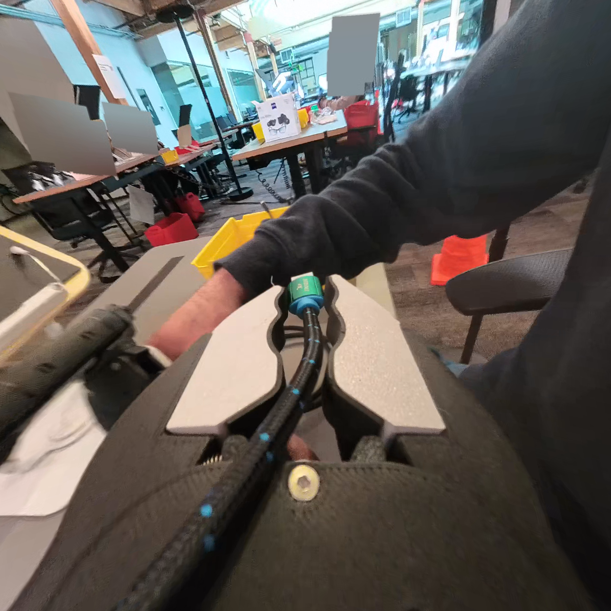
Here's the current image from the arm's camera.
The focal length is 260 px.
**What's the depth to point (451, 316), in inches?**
about 50 in

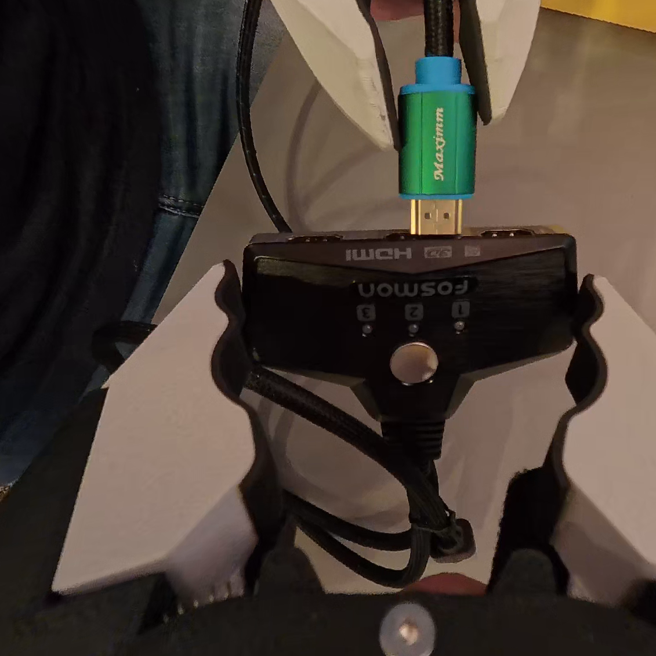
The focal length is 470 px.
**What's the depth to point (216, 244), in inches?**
about 13 in

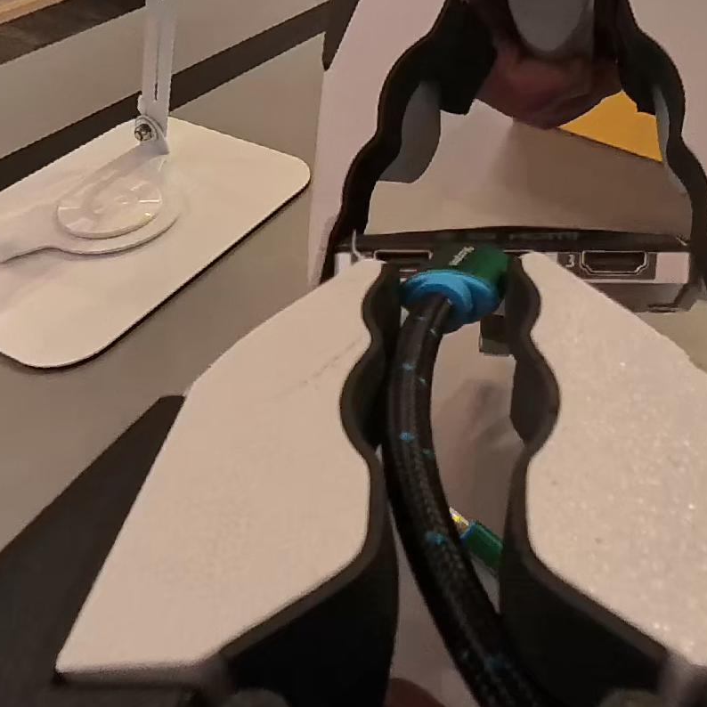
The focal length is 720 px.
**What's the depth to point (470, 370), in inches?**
about 14 in

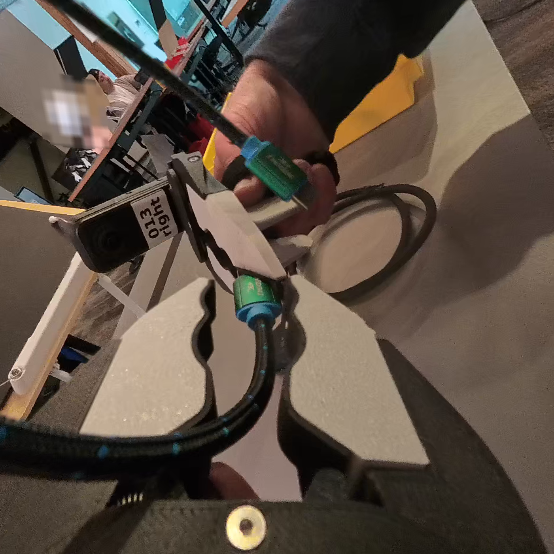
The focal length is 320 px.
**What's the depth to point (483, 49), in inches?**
about 15 in

